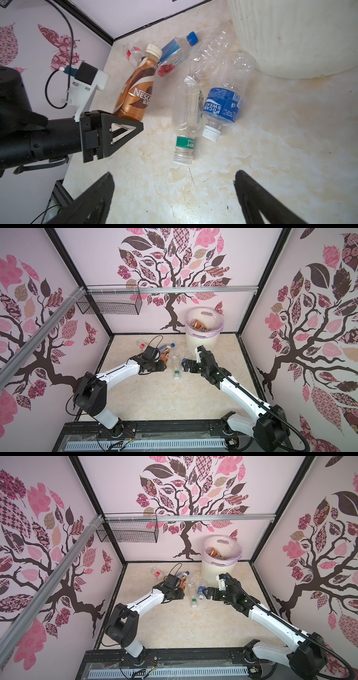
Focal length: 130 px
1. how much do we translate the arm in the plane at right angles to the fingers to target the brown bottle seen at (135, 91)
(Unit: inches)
left 3 inches, then up 0 inches
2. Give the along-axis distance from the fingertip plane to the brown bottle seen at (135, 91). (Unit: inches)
7 inches
